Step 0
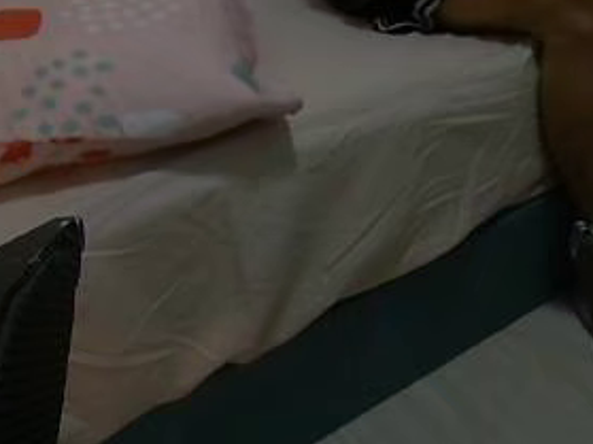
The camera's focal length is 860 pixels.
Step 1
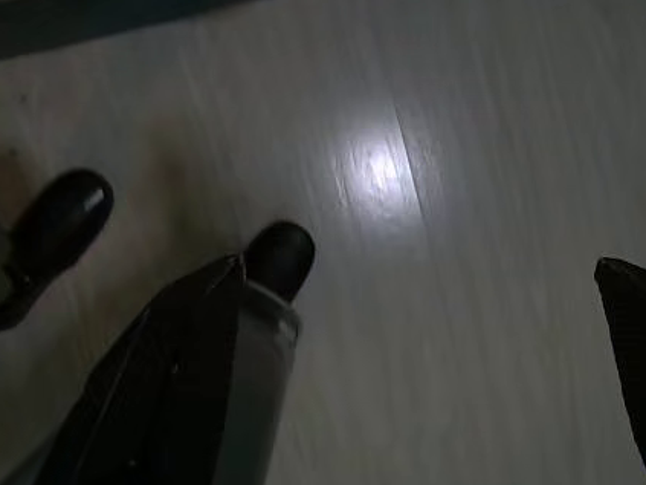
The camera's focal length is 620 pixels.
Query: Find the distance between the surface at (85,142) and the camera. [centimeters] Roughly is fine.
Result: 60 centimetres
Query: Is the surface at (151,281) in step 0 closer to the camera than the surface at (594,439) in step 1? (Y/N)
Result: N
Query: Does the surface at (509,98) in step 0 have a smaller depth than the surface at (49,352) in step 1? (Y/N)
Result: N
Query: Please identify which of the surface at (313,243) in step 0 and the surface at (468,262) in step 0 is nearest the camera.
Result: The surface at (313,243) in step 0
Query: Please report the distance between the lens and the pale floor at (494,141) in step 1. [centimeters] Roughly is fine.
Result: 61 centimetres
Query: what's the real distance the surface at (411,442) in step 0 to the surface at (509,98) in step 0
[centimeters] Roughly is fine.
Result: 42 centimetres
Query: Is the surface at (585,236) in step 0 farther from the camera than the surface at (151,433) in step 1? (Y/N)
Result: Y
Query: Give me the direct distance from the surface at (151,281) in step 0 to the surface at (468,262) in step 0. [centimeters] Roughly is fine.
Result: 42 centimetres
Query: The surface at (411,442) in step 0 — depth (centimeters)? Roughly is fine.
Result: 105 centimetres
